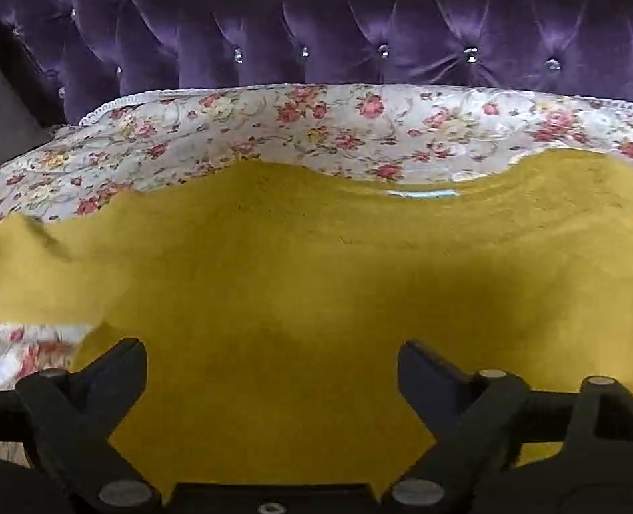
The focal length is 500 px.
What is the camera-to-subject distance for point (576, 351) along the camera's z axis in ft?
0.745

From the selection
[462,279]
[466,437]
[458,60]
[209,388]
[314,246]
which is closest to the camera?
[466,437]

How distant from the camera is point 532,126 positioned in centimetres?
40.0

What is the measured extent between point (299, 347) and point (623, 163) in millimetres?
289

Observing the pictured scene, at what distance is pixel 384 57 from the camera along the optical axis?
1.627ft

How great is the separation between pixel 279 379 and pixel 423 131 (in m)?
0.278

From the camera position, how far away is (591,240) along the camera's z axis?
0.280 meters

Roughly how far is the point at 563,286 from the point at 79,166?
1.589ft

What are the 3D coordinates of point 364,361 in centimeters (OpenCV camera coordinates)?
(2.5, 5.4, 25.1)

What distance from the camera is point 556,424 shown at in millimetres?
86

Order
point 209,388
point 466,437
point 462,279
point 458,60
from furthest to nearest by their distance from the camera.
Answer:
1. point 458,60
2. point 462,279
3. point 209,388
4. point 466,437

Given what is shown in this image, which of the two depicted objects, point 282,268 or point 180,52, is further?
point 180,52

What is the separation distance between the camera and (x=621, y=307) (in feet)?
0.790

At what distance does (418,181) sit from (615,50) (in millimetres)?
252

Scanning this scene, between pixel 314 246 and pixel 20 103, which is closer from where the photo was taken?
pixel 314 246

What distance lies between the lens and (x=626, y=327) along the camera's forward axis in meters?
0.230

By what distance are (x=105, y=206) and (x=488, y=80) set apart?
1.266ft

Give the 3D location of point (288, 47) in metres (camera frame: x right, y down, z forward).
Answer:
(-0.030, -0.245, 0.544)

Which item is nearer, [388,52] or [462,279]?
[462,279]

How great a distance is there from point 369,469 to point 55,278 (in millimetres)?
269

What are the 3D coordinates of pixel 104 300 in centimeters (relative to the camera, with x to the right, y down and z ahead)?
(-14.1, 3.0, 31.1)

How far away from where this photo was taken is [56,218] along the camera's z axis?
1.389ft

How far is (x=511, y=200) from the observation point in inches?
12.78
